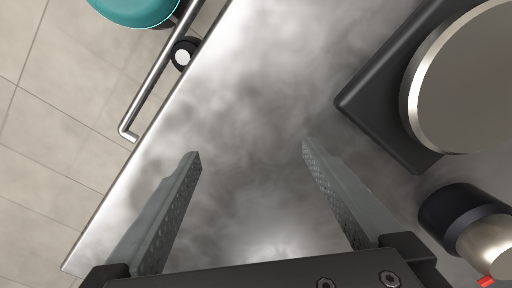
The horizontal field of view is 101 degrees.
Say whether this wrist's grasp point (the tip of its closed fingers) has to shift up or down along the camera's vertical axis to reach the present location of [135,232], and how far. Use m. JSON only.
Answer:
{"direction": "down", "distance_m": 0.030}

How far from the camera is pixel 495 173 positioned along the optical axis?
14.39 inches

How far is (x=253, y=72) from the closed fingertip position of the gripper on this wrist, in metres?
0.157

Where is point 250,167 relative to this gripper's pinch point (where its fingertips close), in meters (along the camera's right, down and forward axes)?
(-0.005, 0.030, 0.174)

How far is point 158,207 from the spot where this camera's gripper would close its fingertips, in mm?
82

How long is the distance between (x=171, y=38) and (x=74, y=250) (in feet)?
1.480

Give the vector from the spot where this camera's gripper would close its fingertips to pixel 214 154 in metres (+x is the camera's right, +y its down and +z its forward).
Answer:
(-0.061, 0.009, 0.162)

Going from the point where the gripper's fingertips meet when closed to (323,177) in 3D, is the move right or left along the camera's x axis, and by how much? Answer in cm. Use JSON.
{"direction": "right", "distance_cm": 4.2}

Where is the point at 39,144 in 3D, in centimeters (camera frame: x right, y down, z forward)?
(-128.5, 0.3, 125.1)

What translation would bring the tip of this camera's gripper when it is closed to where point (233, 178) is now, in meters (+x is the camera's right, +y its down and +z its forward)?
(-0.033, 0.049, 0.181)

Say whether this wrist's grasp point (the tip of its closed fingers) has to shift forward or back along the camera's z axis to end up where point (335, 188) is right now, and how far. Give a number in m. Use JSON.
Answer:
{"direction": "back", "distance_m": 0.067}

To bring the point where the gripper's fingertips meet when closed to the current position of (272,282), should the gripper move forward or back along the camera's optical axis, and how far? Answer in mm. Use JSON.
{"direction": "back", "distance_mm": 115}

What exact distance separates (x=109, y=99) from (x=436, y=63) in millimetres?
1384

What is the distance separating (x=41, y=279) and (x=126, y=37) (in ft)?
6.706

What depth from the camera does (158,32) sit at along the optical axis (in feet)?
3.441

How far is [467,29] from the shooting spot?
211 mm

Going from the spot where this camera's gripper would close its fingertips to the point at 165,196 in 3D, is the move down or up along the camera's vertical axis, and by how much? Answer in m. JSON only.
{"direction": "down", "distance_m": 0.020}

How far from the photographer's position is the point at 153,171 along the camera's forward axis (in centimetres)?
33.8

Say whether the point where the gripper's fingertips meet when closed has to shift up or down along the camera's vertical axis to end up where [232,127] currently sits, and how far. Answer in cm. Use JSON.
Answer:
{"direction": "up", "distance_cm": 3.2}

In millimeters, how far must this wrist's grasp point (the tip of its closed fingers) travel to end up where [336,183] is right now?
78
